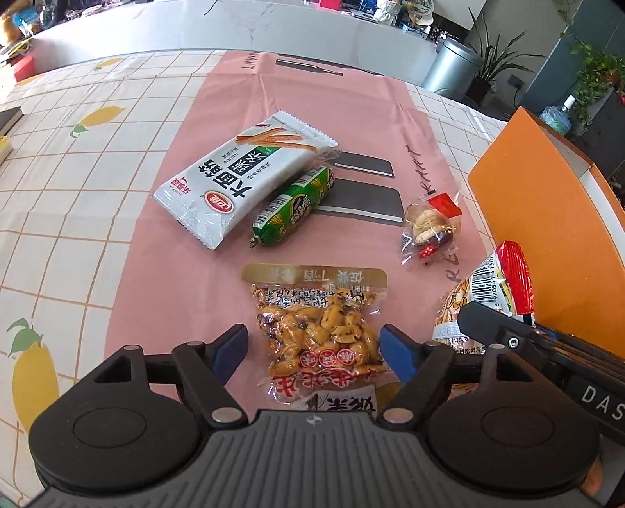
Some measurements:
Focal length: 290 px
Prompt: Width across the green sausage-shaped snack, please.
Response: Close to 2.3 cm.

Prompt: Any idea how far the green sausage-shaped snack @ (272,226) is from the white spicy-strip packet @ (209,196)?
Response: I get 4.5 cm.

